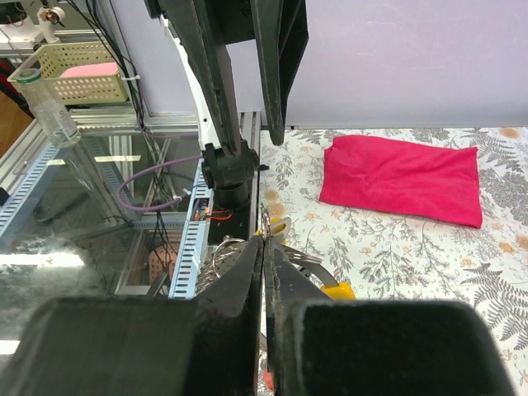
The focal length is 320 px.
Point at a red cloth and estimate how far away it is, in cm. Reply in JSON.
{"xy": [378, 173], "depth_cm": 63.3}
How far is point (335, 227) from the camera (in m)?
0.58
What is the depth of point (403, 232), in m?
0.56
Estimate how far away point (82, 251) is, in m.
0.56
